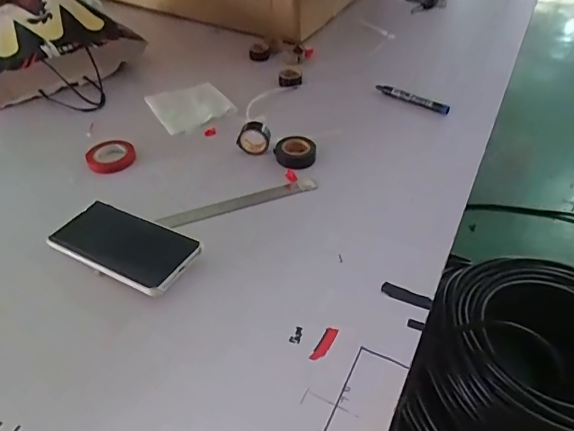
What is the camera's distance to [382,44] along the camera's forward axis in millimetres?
1025

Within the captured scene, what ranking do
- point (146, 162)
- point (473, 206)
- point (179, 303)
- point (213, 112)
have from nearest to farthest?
point (179, 303) < point (146, 162) < point (213, 112) < point (473, 206)

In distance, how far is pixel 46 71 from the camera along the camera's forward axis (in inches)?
29.51

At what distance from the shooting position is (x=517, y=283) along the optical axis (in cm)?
110.8

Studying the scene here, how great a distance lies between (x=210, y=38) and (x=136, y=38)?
0.20 meters

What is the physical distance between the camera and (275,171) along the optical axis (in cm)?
62.2

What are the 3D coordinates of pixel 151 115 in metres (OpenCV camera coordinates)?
(-0.204, -0.151, 0.725)

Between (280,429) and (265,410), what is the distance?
0.073 feet

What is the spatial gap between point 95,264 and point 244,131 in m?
0.26

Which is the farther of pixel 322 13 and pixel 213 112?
pixel 322 13

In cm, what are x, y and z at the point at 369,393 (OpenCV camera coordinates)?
(6.8, 14.6, 39.7)

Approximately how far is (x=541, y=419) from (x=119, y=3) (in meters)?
1.22

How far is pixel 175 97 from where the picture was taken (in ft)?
2.49

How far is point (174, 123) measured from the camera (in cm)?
70.4

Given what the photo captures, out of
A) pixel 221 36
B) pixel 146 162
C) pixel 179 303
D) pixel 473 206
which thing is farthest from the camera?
pixel 473 206

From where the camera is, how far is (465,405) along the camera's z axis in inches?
37.75

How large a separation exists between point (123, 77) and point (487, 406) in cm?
92.1

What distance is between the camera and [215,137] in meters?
0.69

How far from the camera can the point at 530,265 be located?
45.18 inches

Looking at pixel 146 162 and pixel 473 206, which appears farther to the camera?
pixel 473 206

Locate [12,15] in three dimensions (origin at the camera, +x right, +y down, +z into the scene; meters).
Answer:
(-0.442, -0.323, 0.776)

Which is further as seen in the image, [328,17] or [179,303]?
[328,17]

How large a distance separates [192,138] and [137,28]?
0.53 m
